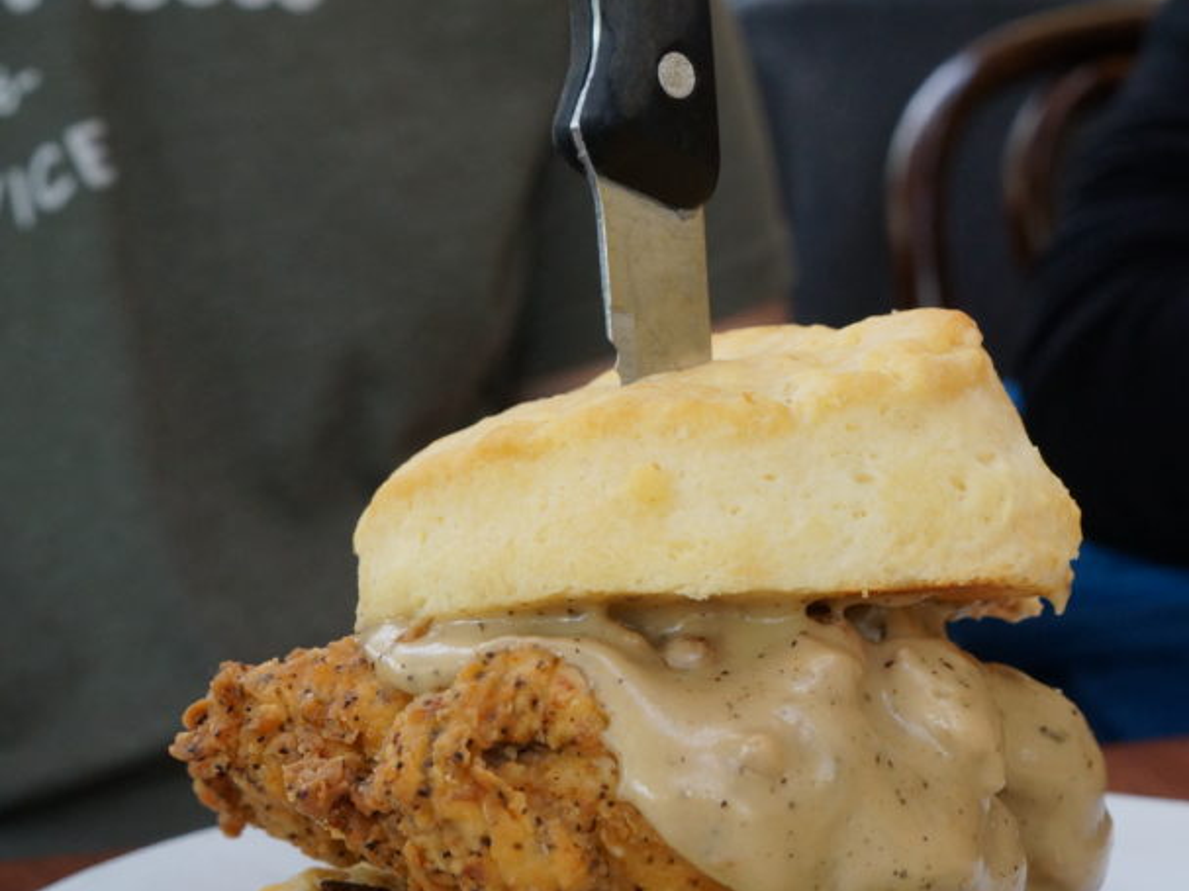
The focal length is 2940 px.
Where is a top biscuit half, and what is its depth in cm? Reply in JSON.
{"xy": [735, 484], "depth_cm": 34.7}
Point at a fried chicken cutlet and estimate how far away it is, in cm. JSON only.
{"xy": [480, 813], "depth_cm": 35.0}
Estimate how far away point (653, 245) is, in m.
0.379
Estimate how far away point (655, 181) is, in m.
0.375
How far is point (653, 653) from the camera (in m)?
0.357
